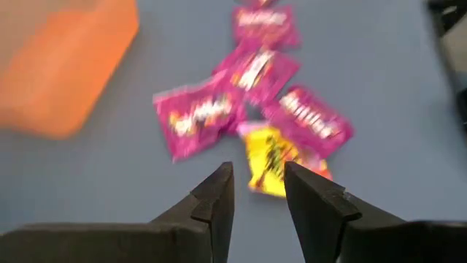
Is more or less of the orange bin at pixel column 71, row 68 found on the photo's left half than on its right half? More
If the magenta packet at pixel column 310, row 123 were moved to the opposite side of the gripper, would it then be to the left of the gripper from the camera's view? Yes
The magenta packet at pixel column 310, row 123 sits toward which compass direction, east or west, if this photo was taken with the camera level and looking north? East
